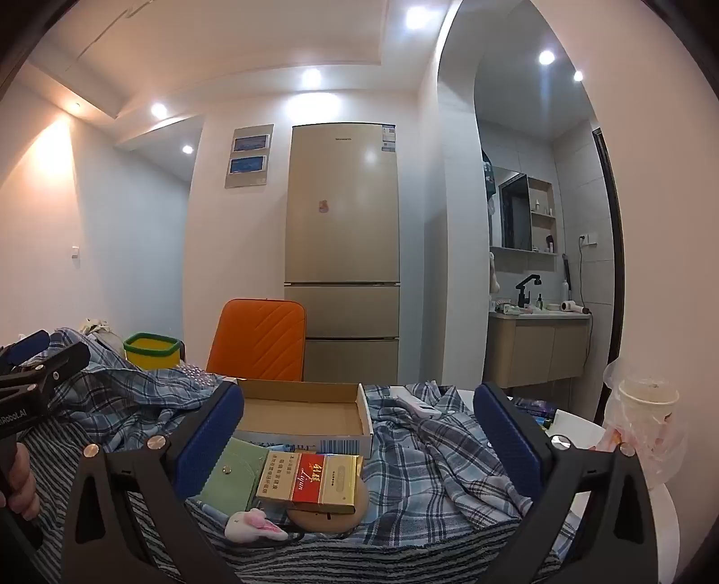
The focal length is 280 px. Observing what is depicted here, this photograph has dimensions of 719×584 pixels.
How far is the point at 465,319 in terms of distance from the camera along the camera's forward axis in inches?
51.51

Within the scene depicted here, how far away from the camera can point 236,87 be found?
1459 millimetres

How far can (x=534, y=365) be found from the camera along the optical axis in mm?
1325

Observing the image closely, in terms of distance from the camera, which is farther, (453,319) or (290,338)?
(453,319)

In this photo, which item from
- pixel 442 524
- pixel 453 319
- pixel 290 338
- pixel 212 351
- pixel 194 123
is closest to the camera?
pixel 442 524

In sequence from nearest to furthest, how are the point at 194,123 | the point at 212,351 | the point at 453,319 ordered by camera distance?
the point at 212,351, the point at 453,319, the point at 194,123

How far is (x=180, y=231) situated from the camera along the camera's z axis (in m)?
3.04

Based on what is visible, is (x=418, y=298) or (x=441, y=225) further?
(x=418, y=298)

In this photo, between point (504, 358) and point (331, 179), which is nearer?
point (331, 179)

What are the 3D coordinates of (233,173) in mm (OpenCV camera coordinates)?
(-897, -920, 1653)

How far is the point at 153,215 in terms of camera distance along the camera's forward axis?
8.202 feet

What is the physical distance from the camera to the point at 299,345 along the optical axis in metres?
0.75

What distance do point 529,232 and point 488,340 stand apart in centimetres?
89.5

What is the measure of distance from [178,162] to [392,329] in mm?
3086

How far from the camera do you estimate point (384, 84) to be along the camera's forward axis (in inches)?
61.16

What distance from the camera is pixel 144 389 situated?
33.4cm

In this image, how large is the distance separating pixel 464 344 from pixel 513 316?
0.31 meters

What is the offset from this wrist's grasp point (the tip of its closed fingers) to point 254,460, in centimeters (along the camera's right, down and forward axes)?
(-10.7, 12.1, 10.0)

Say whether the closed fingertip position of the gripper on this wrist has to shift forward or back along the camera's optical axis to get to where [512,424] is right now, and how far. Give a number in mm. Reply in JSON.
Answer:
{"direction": "back", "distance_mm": 53}

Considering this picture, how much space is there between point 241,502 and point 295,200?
1205 mm

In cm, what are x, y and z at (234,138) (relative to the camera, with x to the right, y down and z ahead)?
(-93.3, -122.7, 163.2)

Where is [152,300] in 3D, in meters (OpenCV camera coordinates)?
(-2.483, -0.032, 2.630)

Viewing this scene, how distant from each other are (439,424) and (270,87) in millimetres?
2295

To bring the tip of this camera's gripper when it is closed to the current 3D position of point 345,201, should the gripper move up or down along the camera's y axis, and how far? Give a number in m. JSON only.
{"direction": "up", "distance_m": 0.493}

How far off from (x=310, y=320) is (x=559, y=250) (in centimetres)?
190.5

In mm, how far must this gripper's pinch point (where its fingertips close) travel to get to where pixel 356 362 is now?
1126

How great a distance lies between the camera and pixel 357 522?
191 millimetres
